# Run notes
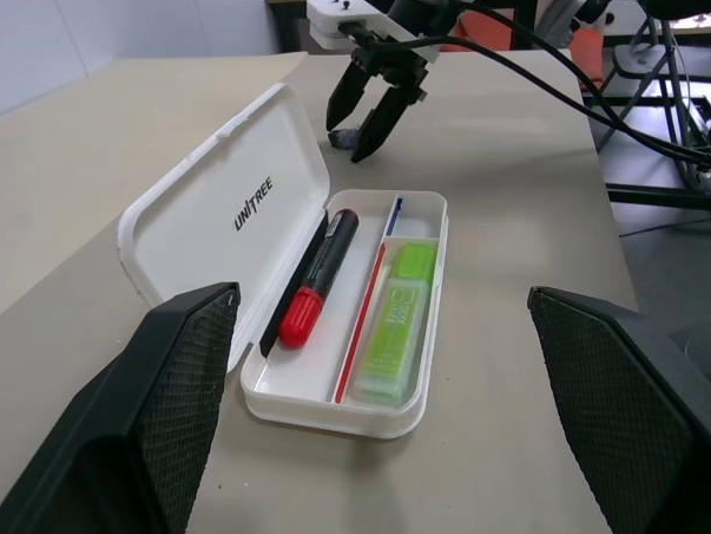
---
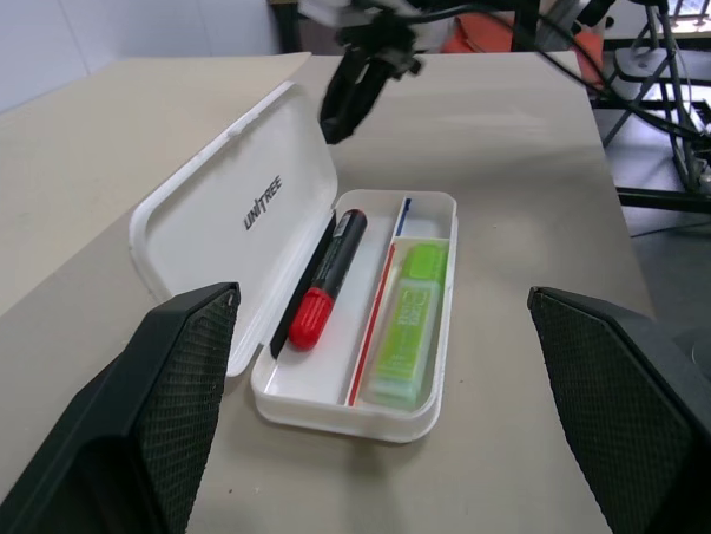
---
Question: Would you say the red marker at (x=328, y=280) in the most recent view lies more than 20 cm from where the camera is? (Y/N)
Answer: Y

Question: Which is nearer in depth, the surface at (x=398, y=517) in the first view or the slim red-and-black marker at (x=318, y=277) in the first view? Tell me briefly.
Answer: the surface at (x=398, y=517) in the first view

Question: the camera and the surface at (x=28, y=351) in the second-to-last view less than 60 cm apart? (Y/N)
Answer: Y

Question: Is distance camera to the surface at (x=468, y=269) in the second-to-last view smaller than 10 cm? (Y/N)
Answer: N

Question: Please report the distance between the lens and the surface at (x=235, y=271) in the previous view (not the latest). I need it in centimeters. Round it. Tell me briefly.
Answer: Roughly 25 cm.

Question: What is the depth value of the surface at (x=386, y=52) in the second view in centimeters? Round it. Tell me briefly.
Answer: Maybe 30 cm.

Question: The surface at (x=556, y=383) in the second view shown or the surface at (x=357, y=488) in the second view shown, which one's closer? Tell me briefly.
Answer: Looks like the surface at (x=556, y=383) in the second view shown.

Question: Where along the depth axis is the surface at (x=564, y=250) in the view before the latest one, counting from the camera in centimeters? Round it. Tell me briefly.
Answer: Depth: 31 cm.

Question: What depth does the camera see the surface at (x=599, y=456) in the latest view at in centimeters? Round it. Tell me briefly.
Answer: Approximately 7 cm.

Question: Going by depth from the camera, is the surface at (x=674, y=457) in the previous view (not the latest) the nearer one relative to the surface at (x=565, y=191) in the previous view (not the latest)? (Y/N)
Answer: Y

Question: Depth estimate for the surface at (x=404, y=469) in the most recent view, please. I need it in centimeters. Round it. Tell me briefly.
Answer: Depth: 20 cm.

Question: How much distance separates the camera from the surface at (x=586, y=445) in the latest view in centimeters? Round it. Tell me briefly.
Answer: The surface at (x=586, y=445) in the latest view sits about 8 cm away.

